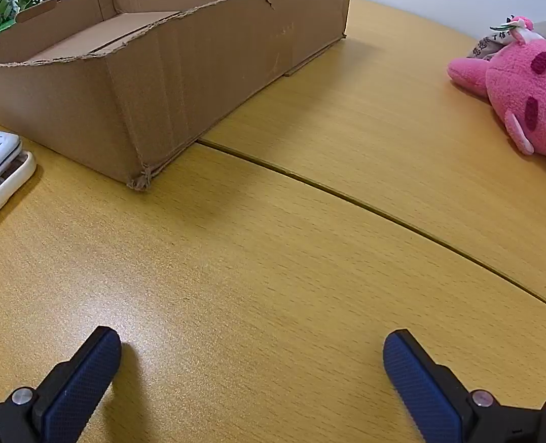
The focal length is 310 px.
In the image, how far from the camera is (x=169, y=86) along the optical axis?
13.1 centimetres

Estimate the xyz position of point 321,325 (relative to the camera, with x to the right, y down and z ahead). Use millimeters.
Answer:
(19, 40, 114)

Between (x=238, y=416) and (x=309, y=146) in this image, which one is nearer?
(x=238, y=416)

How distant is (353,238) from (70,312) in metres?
0.13

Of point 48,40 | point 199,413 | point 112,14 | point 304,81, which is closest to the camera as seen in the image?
point 199,413

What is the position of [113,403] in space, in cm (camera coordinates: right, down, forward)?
(-5.7, 6.5, 8.7)

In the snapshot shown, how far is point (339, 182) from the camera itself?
0.17 m

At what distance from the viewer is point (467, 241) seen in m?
0.15

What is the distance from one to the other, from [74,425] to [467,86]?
0.43 meters

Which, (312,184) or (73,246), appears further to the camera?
(312,184)

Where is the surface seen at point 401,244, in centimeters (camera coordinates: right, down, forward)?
(6.3, 1.1, 14.2)

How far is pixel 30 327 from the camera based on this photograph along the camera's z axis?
100 mm

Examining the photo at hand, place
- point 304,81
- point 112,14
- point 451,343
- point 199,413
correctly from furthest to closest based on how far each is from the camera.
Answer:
point 112,14, point 304,81, point 451,343, point 199,413

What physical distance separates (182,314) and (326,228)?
0.08 metres

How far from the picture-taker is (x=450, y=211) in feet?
0.53

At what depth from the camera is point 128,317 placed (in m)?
0.11

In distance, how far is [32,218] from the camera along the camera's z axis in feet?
0.45

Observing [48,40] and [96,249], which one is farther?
[48,40]

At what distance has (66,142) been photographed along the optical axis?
15.5 centimetres

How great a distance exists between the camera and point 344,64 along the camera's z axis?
290mm

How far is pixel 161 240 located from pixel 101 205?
0.04 m

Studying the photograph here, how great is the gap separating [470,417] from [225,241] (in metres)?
0.12

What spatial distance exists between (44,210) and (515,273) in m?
0.27
